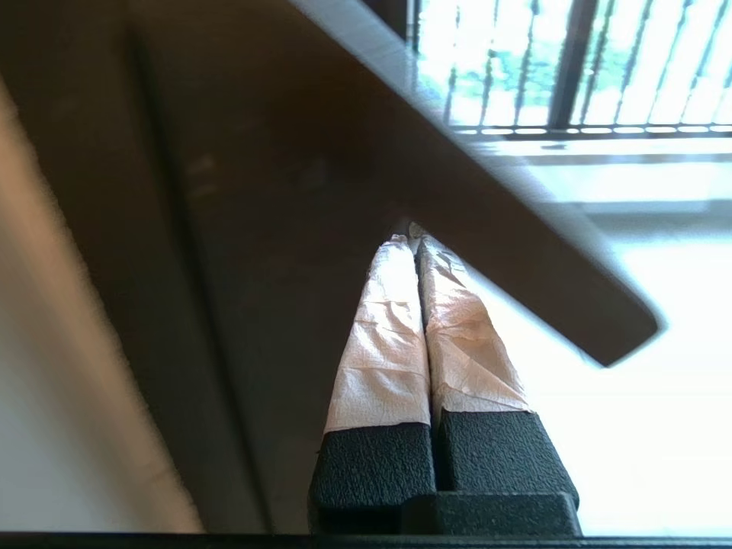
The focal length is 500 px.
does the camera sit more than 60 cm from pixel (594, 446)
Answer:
Yes
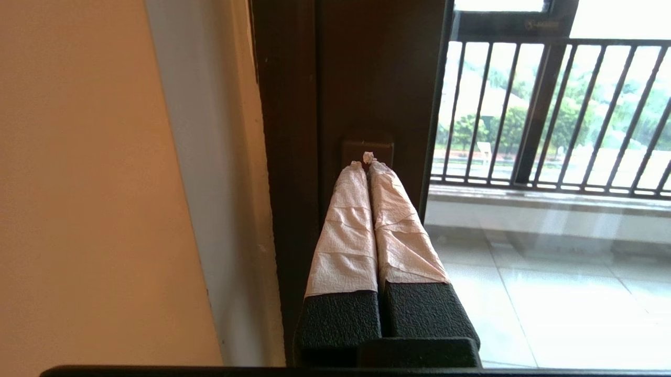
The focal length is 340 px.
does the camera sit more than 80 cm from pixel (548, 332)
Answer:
Yes
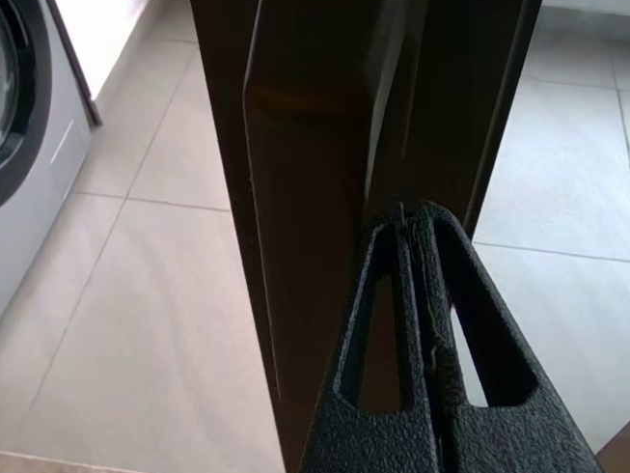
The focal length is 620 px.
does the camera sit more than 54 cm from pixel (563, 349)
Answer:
Yes
